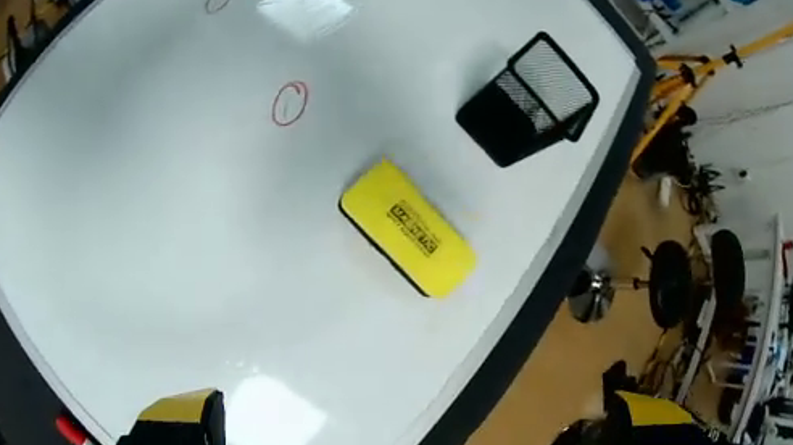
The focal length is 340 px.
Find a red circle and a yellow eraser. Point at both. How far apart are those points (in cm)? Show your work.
Red circle: at (295, 86), depth ~ 25.2 cm
Yellow eraser: at (381, 203), depth ~ 24.5 cm
Gap in the image plane ~ 13.1 cm
Depth gap = 25.2 - 24.5 = 0.7 cm
Total distance = sqrt(gap in the image plane**2 + depth gap**2) = sqrt(13.1**2 + 0.7**2) = 13.1 cm
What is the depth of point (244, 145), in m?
0.236
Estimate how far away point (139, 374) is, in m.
0.192
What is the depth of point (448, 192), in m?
0.294
